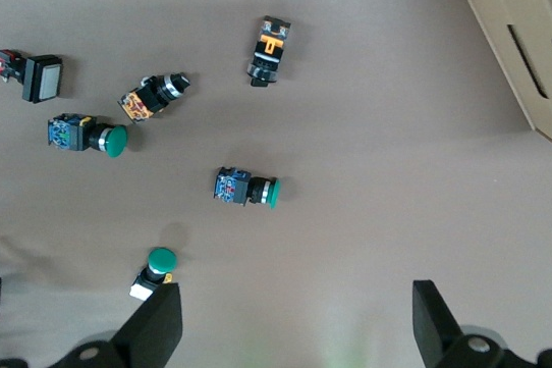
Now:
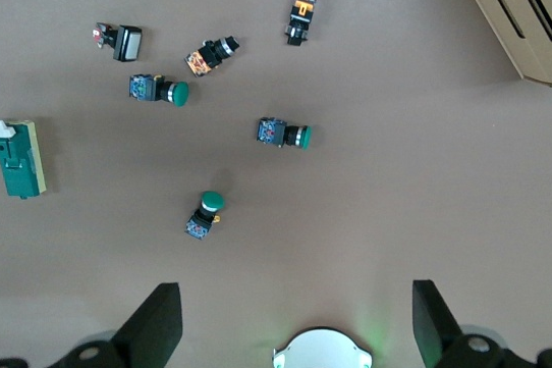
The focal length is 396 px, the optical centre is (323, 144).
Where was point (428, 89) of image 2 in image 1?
[421, 139]
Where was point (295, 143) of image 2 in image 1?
[261, 201]
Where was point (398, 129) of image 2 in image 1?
[384, 183]
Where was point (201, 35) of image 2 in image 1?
[139, 69]
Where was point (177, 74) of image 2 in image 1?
[112, 116]
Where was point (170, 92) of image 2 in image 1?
[102, 140]
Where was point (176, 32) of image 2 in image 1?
[107, 63]
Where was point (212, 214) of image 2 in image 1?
[161, 276]
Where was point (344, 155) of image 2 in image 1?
[320, 210]
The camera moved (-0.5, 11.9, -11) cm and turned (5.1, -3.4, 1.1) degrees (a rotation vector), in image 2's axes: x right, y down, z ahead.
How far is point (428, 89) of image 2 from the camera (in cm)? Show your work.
In image 1: (421, 139)
Lens distortion: small
Without the rotation = (421, 139) rotated by (-5.1, 3.4, -1.1) degrees = (447, 172)
Parallax in y = 172 − 89 = 83 px
Pixels from centre = 172 − 144 = 28 px
Depth = (focal length × move down − pixels from centre × move ahead) ÷ parallax = (396 × 11.9 − 28 × (-11)) ÷ 83 = (4712.4 − (-308)) ÷ 83 = 5020.4 ÷ 83 = 60.5 cm
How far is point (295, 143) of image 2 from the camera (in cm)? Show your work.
In image 1: (261, 201)
Lens distortion: small
Without the rotation = (261, 201) rotated by (-5.1, 3.4, -1.1) degrees = (285, 238)
Parallax in y = 238 − 143 = 95 px
Pixels from centre = 238 − 144 = 94 px
Depth = (focal length × move down − pixels from centre × move ahead) ÷ parallax = (396 × 11.9 − 94 × (-11)) ÷ 95 = (4712.4 − (-1034)) ÷ 95 = 5746.4 ÷ 95 = 60.5 cm
